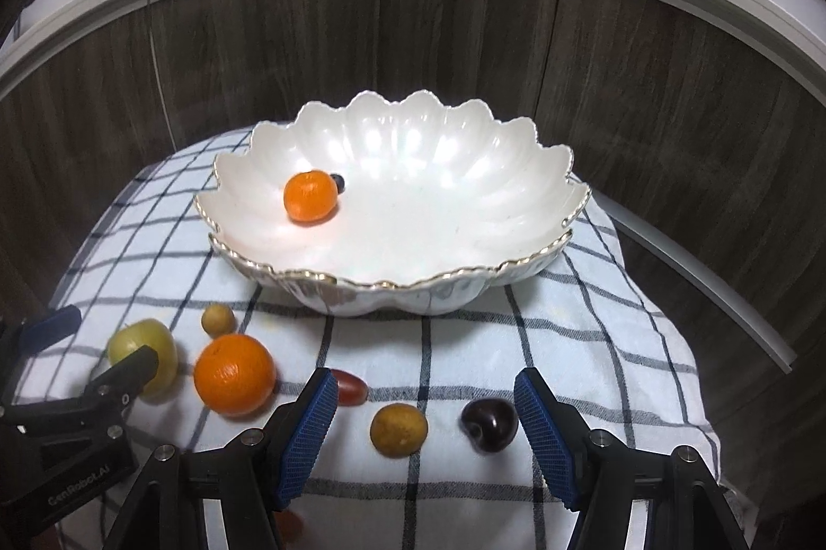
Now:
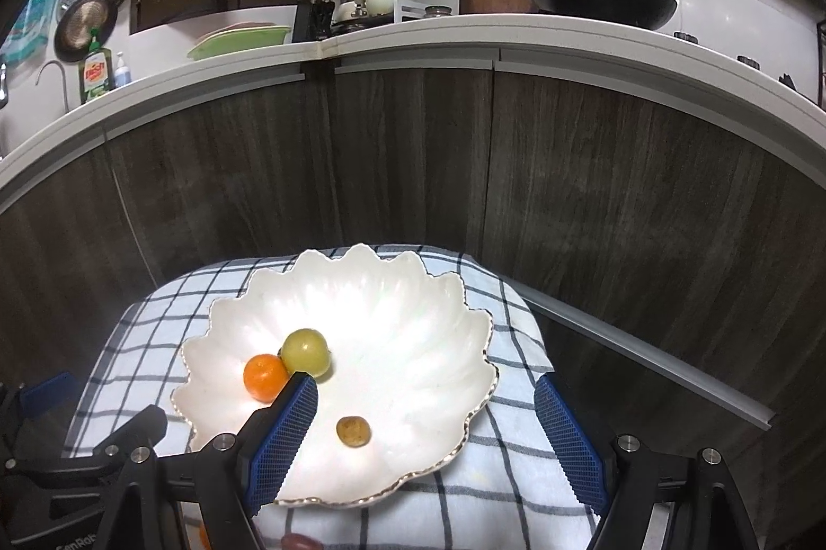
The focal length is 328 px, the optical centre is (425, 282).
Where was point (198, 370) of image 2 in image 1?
[231, 185]
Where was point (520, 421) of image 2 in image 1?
[592, 265]
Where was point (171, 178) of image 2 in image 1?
[213, 43]
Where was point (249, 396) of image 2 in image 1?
[288, 218]
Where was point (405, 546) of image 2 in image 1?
[479, 387]
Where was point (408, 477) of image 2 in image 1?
[509, 262]
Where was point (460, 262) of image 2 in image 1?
hidden
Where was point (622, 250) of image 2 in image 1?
[671, 149]
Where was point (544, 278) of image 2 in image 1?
[591, 170]
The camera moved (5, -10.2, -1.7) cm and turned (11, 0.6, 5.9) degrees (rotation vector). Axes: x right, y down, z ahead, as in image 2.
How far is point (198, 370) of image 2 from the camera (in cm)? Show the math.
In image 1: (231, 185)
Lens distortion: too large to triangulate
Estimated depth ≈ 24.3 cm
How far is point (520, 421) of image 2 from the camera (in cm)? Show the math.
In image 1: (592, 265)
Lens distortion: too large to triangulate
Estimated depth ≈ 25.6 cm
